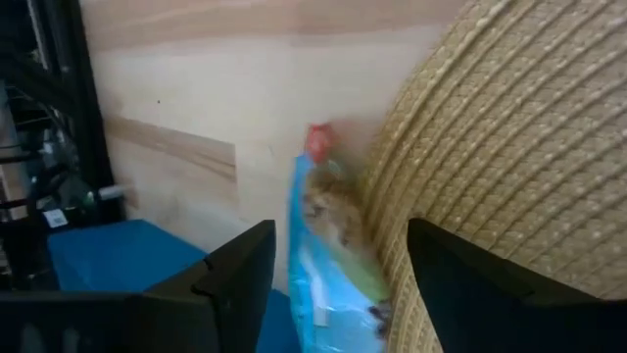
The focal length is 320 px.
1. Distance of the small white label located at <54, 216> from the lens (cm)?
About 31 centimeters.
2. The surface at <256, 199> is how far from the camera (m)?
It's about 0.16 meters away.
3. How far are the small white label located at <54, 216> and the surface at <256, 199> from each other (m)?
~0.28 meters
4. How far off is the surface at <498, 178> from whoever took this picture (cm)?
Maybe 9 centimeters.
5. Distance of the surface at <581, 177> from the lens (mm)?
I'd estimate 76 millimeters.
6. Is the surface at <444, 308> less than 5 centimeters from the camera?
no
